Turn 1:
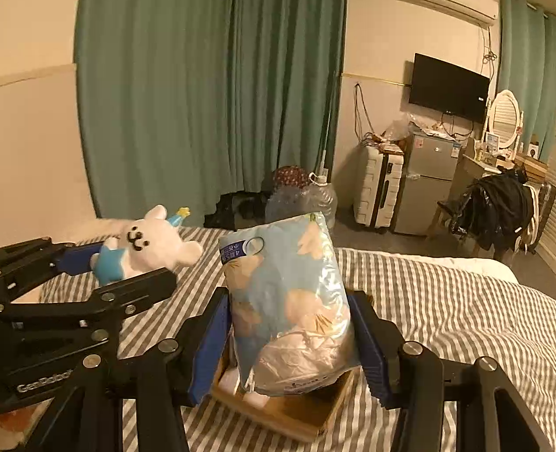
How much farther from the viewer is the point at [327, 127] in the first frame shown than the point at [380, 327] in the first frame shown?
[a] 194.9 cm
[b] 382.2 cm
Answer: a
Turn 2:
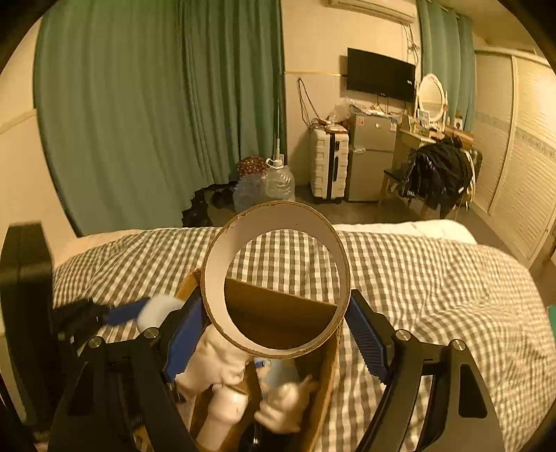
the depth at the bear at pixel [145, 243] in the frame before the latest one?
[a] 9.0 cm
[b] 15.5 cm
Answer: b
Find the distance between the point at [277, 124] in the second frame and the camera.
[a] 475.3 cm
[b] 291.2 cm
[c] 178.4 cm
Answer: c
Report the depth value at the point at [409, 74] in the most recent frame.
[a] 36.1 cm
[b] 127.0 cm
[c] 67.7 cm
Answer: b
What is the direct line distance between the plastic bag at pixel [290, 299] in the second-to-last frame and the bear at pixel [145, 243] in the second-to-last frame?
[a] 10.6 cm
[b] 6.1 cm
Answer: a
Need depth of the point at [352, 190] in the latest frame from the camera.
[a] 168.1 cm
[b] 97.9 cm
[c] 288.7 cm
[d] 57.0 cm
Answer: a
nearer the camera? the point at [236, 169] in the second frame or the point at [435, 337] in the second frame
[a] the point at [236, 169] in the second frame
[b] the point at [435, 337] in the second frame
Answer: b
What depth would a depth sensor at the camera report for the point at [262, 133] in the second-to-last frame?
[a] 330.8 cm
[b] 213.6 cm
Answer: b
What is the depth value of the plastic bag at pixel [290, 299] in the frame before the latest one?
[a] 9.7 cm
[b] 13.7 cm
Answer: a
